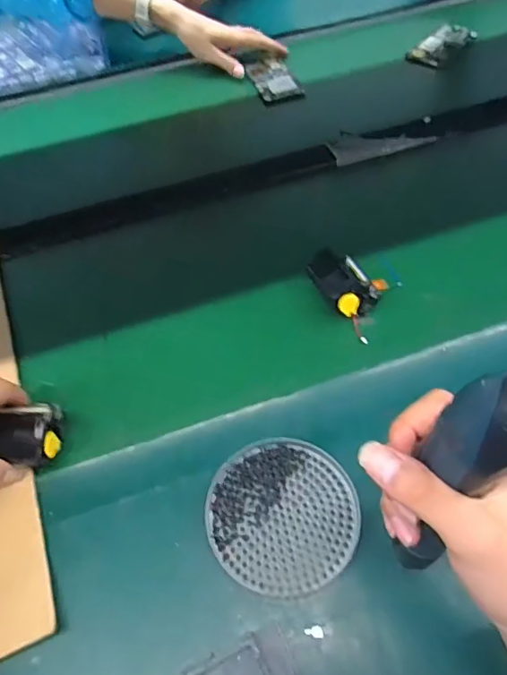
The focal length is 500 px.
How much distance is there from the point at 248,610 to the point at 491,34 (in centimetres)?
100.2

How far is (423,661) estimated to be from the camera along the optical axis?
1.116 feet

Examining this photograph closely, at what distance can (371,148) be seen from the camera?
66.9cm

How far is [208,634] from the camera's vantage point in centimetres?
35.9

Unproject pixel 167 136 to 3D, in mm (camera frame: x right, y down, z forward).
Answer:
(-145, -337, 845)

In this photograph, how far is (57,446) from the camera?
431 millimetres

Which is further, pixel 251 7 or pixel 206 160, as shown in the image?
pixel 251 7

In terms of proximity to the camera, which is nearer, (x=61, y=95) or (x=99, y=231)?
(x=99, y=231)

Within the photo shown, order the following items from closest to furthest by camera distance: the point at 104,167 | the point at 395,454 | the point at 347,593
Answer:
the point at 395,454, the point at 347,593, the point at 104,167

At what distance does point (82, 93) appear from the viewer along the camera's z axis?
2.680 feet

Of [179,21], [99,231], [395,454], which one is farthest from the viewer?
[179,21]

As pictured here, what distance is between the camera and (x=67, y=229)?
2.026 feet

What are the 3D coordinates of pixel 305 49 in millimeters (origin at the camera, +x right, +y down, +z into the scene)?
(86, -479, 838)

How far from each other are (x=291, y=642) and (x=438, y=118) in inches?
26.03

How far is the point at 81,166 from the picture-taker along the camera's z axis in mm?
847

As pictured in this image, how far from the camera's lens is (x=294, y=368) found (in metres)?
0.492

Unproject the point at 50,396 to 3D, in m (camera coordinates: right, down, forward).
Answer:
(-0.192, 0.056, 0.477)

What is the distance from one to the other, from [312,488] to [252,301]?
19.5 centimetres

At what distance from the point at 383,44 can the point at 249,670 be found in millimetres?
892

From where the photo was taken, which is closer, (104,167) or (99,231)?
(99,231)

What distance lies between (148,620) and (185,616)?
0.091 feet

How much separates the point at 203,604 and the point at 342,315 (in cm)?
28.5

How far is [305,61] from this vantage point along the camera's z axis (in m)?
0.826
